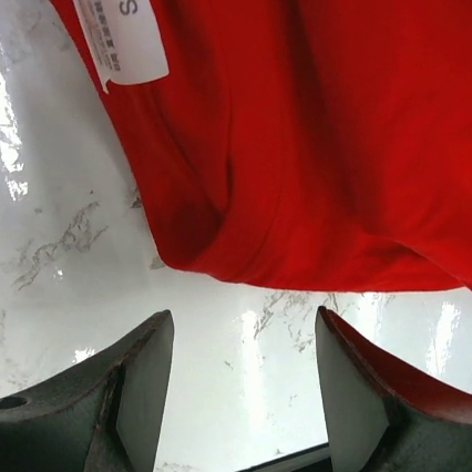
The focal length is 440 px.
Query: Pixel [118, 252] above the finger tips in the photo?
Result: Yes.
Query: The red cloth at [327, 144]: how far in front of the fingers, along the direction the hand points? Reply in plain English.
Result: In the pointing direction, the distance still to close between the jaws and the red cloth at [327, 144] is 1.6 inches.
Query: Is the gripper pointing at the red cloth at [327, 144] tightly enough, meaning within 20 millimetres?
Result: no
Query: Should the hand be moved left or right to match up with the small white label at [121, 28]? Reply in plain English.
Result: Horizontally, the small white label at [121, 28] is offset from the gripper to the left.
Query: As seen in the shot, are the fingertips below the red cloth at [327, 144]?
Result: Yes.
